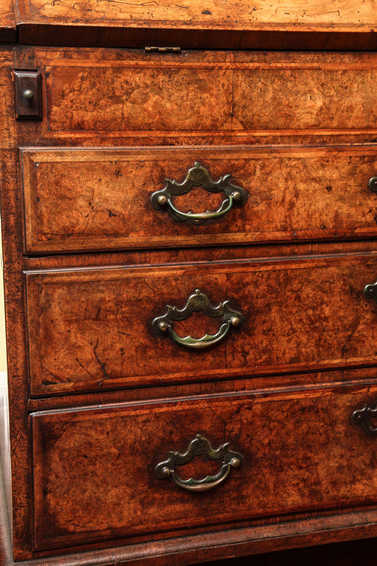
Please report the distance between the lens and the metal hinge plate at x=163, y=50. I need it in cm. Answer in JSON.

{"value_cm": 93.0}

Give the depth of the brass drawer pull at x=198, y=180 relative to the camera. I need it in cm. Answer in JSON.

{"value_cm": 95.2}

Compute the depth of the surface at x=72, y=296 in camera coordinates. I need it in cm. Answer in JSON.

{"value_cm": 94.0}

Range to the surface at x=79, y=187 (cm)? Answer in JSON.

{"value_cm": 92.8}

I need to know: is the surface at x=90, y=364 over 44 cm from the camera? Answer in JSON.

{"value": true}

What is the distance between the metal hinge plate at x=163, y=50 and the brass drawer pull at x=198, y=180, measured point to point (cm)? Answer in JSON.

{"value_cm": 14.7}

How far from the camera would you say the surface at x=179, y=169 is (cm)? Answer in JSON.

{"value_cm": 95.2}

